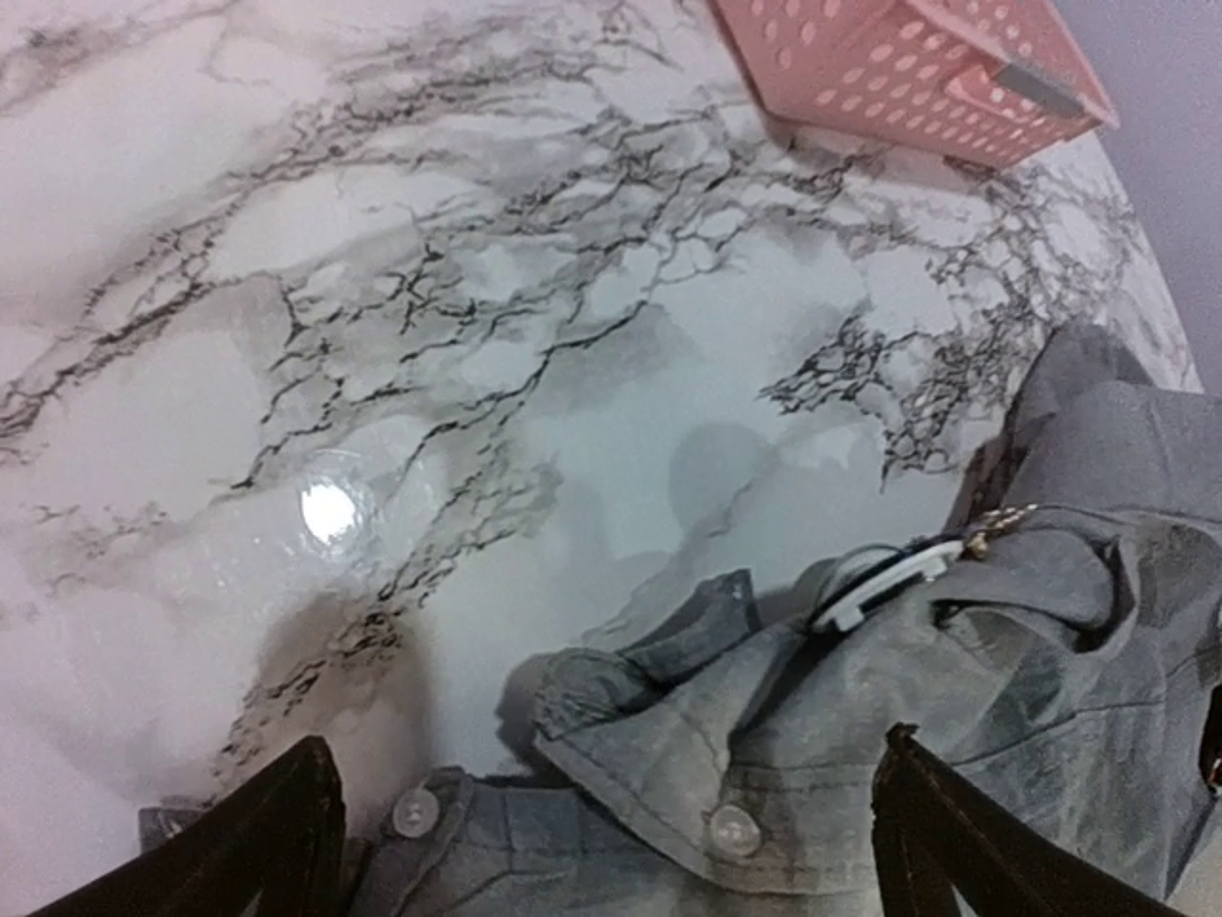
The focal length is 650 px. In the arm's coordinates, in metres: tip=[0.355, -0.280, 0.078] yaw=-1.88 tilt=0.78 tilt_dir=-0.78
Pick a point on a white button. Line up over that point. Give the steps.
White button: at (736, 831)
Spot straight below the gripper: (504, 722)
Gap right in the picture ~ 0.035 m
Gap up in the picture ~ -0.019 m
Picture right, in the arm's axes = (cos(yaw), sin(yaw)) = (cos(-1.88), sin(-1.88)) = (-0.304, -0.953)
Picture up, in the arm's axes = (-sin(yaw), cos(yaw)) = (0.953, -0.304)
Move = gap right * picture right + gap up * picture up = 0.035 * (-0.304, -0.953) + (-0.019) * (0.953, -0.304) = (-0.029, -0.028) m
New position = tip + move = (0.355, -0.280) + (-0.029, -0.028) = (0.326, -0.308) m
Length of the move = sqrt((-0.029)**2 + (-0.028)**2) = 0.040 m
Lined up to begin with (within 0.02 m)? 0.040 >= 0.02, so no
